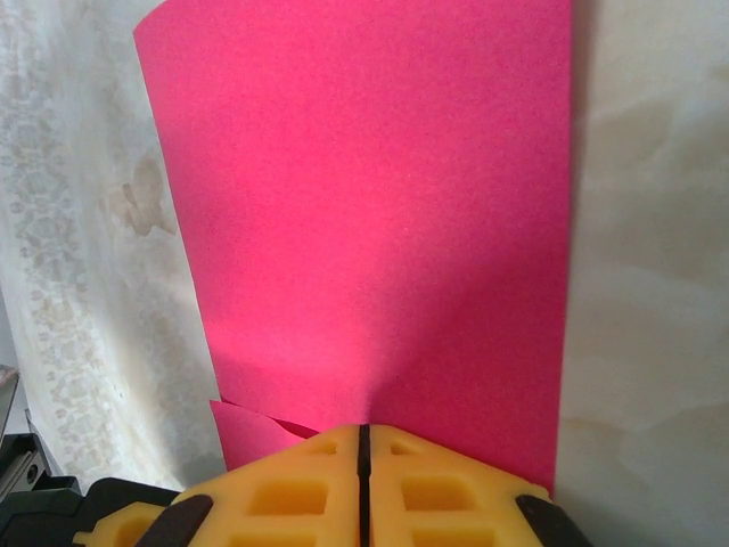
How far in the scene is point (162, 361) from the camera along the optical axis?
180mm

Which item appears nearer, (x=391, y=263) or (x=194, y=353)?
(x=391, y=263)

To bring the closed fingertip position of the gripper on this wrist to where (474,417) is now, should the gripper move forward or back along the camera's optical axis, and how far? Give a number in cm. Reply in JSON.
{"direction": "back", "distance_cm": 1.7}

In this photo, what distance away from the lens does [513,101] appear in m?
0.061

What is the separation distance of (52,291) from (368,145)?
1.058 feet

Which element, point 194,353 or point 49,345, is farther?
point 49,345

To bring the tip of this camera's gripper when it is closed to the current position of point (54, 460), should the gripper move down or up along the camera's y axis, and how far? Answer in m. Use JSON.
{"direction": "down", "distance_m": 0.169}

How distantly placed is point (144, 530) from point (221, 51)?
5.34 inches

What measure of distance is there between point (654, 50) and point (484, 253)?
0.032 m

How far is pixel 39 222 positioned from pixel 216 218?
25.5 centimetres

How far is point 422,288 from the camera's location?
79 millimetres

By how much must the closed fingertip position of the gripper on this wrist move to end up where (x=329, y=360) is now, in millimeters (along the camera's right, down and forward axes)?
(-9, -17, 8)

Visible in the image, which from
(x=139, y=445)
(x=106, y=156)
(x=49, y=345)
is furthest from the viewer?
(x=49, y=345)

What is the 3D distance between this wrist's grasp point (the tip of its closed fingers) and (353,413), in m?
0.009

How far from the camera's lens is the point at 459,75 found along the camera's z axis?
2.59 inches

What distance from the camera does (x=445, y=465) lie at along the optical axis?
0.072 metres

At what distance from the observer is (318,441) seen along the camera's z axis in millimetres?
81

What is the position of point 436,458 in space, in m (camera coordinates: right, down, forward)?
(0.012, 0.030, 0.074)

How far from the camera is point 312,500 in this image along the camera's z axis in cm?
7.1

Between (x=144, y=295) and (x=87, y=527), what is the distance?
8.4 cm

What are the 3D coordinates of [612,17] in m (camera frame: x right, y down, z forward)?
(0.028, -0.030, 0.051)

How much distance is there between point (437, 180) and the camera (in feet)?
0.237

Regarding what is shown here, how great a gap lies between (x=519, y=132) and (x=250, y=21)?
0.066m

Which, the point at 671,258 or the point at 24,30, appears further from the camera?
the point at 24,30

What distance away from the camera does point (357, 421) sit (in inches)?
3.89

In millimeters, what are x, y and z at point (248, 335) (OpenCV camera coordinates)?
(-32, 16, 125)

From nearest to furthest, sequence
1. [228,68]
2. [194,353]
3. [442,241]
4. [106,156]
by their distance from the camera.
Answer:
[442,241]
[228,68]
[194,353]
[106,156]
